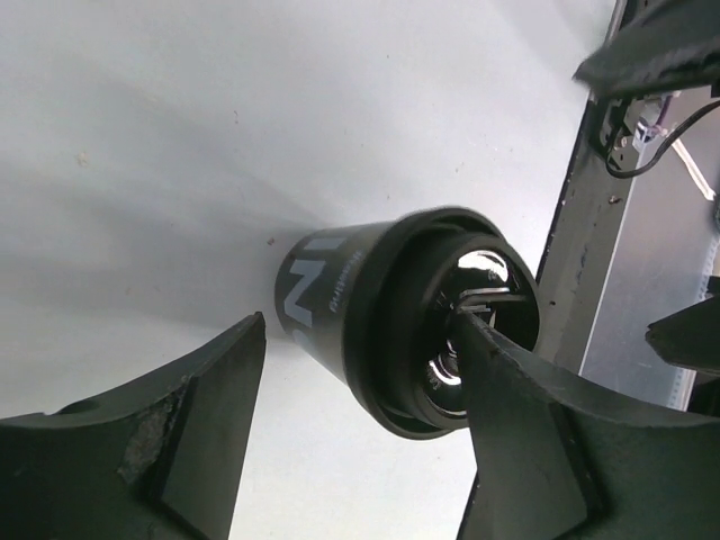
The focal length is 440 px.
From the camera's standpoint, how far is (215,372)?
0.10m

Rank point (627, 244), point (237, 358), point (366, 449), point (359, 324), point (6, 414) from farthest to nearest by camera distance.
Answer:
point (627, 244), point (366, 449), point (6, 414), point (359, 324), point (237, 358)

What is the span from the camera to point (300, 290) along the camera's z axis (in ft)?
0.64

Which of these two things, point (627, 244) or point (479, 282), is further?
point (627, 244)

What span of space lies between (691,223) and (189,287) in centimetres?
70.5

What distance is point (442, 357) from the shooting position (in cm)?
15.0

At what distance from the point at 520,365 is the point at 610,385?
0.51m

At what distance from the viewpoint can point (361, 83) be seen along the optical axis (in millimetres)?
241

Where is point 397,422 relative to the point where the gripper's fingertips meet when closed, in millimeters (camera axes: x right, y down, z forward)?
(14, 35, 6)

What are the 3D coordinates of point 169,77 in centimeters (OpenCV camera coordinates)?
(-8.1, -8.2, 18.1)

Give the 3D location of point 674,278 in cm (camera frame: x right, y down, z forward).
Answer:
(43.9, 0.7, 61.6)

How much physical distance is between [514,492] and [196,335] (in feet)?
0.51

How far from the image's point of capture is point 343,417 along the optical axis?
0.875ft

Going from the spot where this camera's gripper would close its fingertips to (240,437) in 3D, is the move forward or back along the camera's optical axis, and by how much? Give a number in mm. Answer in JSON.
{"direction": "back", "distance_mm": 28}

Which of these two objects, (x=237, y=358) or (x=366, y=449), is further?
(x=366, y=449)

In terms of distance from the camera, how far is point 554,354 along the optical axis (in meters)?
0.41

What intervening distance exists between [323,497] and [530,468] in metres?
0.21

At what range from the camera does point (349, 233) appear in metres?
0.19

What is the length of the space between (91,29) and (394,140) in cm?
15.6

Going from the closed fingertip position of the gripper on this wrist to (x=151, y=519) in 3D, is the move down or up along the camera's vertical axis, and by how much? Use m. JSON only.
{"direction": "down", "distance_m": 0.024}

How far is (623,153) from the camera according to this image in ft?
1.43

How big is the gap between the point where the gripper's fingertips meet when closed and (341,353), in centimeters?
1.4

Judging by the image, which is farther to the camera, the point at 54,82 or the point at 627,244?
the point at 627,244

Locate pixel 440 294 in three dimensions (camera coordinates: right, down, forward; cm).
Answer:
(2.5, 0.7, 14.4)

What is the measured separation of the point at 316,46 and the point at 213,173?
0.281 ft

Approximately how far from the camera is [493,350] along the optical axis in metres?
0.11

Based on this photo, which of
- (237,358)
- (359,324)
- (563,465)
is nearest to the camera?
(563,465)
